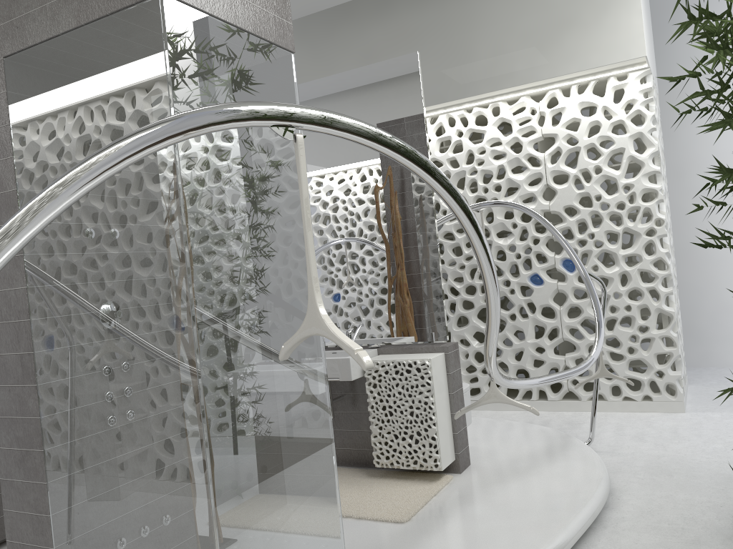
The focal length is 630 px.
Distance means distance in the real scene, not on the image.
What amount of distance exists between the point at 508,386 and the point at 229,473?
174 centimetres

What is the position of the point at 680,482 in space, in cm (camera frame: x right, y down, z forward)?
(200, 133, 404)

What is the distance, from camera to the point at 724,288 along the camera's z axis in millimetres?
7469

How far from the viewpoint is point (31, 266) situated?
8.38 ft

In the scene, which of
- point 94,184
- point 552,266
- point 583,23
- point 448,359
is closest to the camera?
point 94,184

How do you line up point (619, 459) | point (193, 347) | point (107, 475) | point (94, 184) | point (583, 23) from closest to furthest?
point (94, 184), point (193, 347), point (107, 475), point (619, 459), point (583, 23)

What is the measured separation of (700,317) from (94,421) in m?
7.23

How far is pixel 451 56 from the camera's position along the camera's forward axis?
6.12 m

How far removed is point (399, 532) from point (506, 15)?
15.3 feet

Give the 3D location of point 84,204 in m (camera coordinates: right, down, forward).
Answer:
(-1.06, -0.27, 2.39)

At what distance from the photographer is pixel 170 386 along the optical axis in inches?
87.6

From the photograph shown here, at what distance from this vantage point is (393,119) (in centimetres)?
442

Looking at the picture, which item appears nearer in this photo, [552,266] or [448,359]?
[448,359]

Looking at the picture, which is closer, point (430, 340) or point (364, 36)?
point (430, 340)

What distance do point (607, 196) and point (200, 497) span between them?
4.92m

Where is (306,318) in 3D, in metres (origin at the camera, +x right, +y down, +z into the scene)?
(-0.15, 0.11, 1.56)

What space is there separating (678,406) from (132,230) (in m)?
5.18

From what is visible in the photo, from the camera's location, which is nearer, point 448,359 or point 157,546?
point 157,546

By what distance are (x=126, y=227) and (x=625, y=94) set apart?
16.4 feet

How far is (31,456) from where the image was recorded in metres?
2.61

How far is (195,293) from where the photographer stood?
217cm

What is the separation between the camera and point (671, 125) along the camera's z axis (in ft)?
25.1

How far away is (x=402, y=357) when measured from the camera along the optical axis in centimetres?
415
